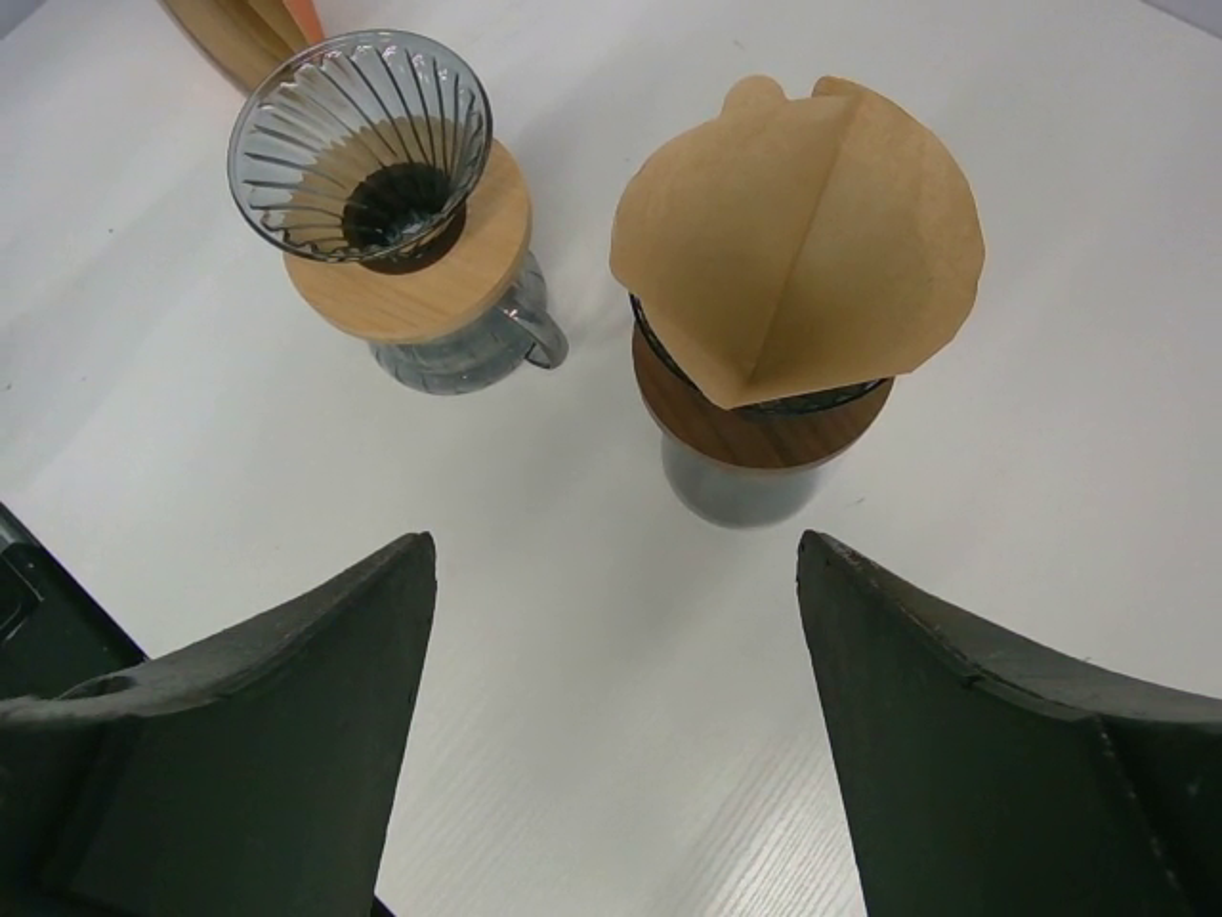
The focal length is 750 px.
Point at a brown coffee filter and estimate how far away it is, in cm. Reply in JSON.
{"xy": [799, 247], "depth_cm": 25.9}
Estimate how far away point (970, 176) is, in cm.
44.8
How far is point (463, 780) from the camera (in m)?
0.380
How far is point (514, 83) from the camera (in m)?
0.498
